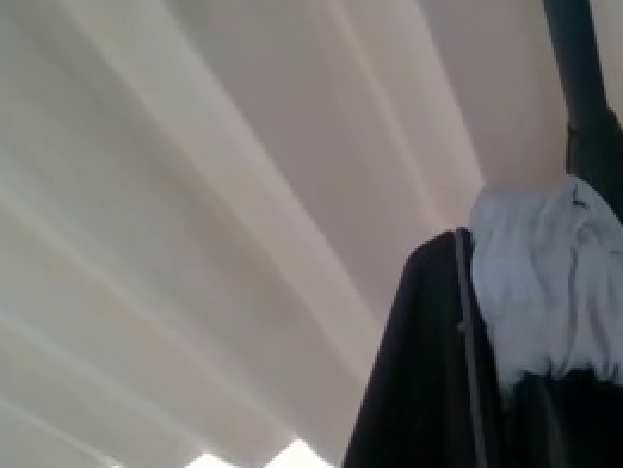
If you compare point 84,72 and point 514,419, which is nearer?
point 514,419

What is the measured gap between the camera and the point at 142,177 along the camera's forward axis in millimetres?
779

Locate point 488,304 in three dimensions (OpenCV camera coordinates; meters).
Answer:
(0.026, 0.010, 0.112)

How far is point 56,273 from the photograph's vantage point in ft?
2.917

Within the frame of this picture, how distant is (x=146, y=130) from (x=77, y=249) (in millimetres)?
190

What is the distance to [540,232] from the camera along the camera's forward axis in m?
0.121

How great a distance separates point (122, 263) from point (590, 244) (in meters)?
0.796

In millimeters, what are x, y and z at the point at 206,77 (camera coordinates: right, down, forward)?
(-86, -131, 686)

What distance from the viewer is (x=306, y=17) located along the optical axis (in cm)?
63.6

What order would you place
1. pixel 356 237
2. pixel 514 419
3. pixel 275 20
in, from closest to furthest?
pixel 514 419 < pixel 275 20 < pixel 356 237

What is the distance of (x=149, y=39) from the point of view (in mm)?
656

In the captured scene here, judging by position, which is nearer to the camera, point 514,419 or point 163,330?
point 514,419

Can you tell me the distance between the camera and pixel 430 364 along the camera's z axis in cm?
10.8

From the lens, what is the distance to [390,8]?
24.83 inches

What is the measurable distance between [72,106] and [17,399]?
0.535m

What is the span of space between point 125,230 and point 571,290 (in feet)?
2.497

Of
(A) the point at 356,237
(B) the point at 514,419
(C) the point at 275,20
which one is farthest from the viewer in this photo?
(A) the point at 356,237

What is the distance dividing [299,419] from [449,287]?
1.055 meters

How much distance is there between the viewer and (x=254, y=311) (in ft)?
3.134

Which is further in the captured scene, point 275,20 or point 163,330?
point 163,330

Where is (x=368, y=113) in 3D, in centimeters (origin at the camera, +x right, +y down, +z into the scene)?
(5.3, -10.9, 71.6)

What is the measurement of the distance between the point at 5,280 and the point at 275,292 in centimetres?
29.1

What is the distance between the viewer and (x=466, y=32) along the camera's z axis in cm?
62.9
